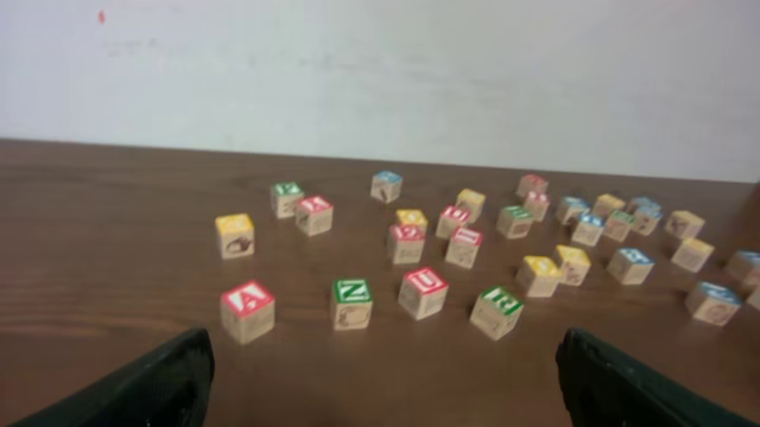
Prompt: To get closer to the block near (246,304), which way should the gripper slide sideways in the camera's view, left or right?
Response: left

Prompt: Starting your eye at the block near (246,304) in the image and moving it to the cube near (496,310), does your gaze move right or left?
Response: right

